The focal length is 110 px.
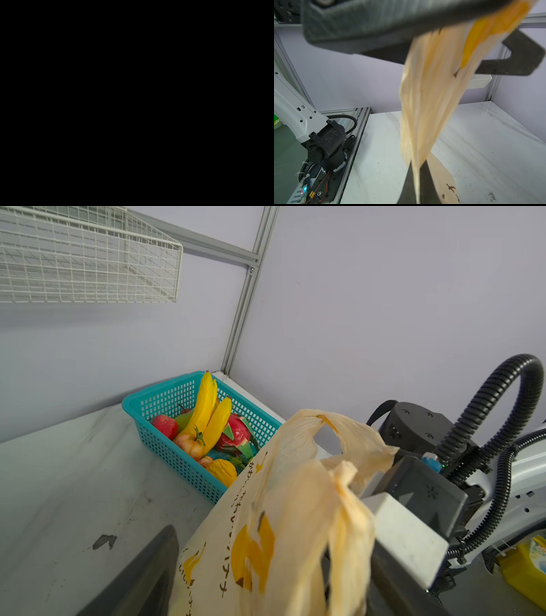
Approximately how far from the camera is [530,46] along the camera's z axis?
0.063 metres

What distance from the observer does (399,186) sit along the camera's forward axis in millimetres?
332

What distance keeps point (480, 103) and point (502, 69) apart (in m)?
0.666

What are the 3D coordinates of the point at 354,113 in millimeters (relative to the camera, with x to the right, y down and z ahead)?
(-295, 56, 631)

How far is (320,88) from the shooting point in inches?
23.75

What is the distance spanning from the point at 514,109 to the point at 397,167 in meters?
0.603

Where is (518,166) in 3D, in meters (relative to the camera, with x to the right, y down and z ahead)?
(0.344, 0.193, 0.346)

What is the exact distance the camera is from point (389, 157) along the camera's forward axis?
0.408 metres

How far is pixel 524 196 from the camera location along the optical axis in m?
0.287

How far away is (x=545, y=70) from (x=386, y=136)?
2.184ft

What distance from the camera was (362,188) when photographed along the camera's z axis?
338 mm

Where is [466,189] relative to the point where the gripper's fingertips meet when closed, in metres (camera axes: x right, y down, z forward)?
(0.152, 0.178, 0.217)

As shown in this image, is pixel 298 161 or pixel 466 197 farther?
pixel 298 161

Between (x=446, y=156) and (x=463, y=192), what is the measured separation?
0.342 feet

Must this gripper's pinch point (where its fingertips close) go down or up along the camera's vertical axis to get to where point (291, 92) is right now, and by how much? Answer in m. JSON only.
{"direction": "up", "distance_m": 0.070}

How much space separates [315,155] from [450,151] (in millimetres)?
400

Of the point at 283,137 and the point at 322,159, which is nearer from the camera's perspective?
the point at 322,159

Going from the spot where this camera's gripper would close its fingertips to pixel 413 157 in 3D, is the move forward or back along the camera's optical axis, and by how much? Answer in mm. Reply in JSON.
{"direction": "back", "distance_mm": 19}

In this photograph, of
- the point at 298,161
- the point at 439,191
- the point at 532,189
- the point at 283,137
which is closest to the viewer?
the point at 439,191

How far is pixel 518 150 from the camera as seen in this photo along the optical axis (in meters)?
0.389

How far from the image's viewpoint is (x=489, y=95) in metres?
0.667

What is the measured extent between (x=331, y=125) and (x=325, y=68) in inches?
13.64

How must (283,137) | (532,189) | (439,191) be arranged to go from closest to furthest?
1. (439,191)
2. (532,189)
3. (283,137)

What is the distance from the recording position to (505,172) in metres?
0.338

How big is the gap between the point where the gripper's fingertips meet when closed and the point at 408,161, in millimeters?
52

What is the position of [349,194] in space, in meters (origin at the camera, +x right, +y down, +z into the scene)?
(-0.163, 0.236, 0.330)

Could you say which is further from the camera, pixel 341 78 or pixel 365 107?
pixel 365 107
